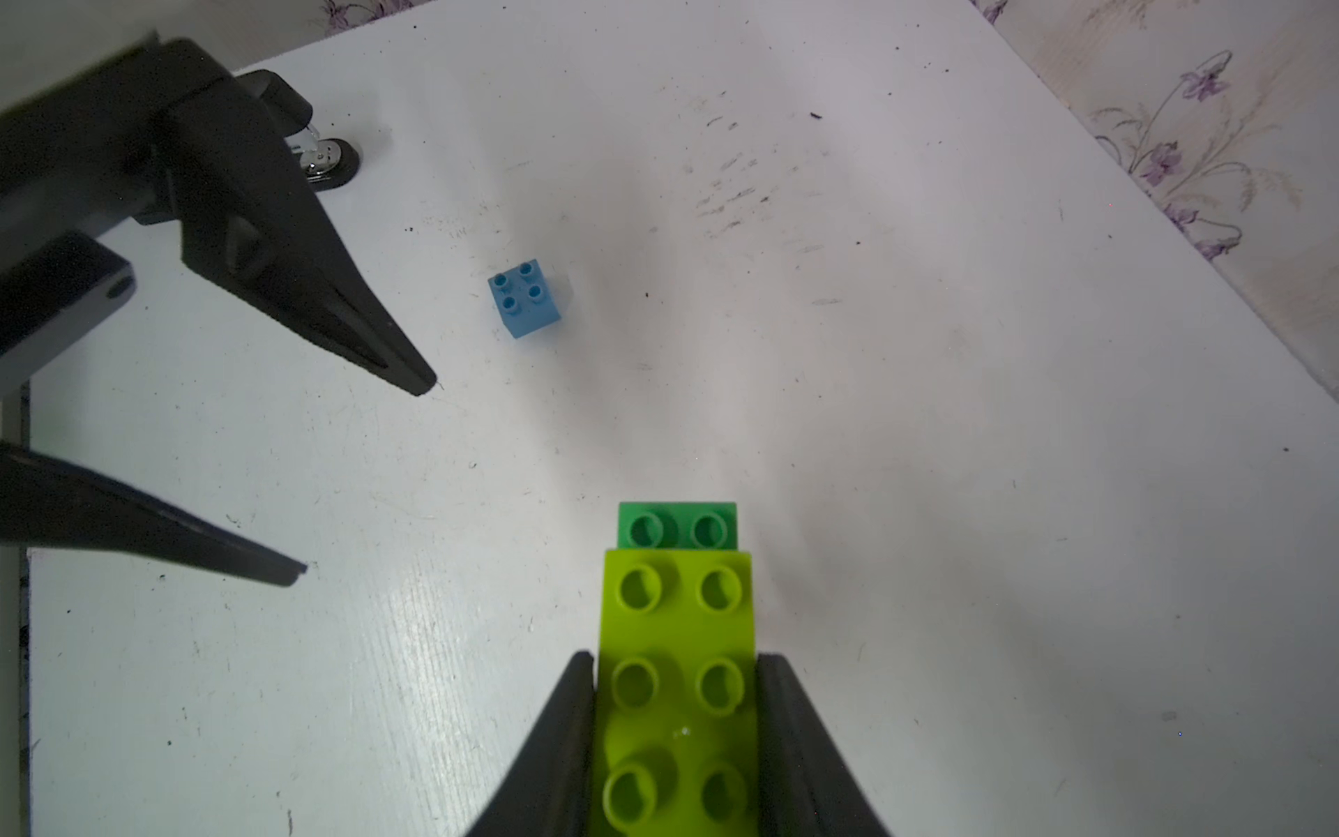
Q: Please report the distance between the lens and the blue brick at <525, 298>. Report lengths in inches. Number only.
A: 10.2
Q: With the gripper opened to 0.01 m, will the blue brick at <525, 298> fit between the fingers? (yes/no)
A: No
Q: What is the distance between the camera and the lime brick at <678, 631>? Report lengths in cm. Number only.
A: 8.0
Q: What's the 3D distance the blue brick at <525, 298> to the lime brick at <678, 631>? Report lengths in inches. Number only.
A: 8.7
